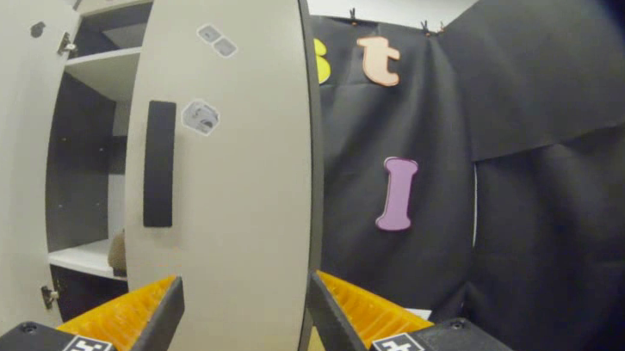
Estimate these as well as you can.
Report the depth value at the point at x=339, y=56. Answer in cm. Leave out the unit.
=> 102.7
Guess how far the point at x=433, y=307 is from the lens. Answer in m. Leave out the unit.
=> 0.958
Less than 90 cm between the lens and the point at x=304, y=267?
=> yep
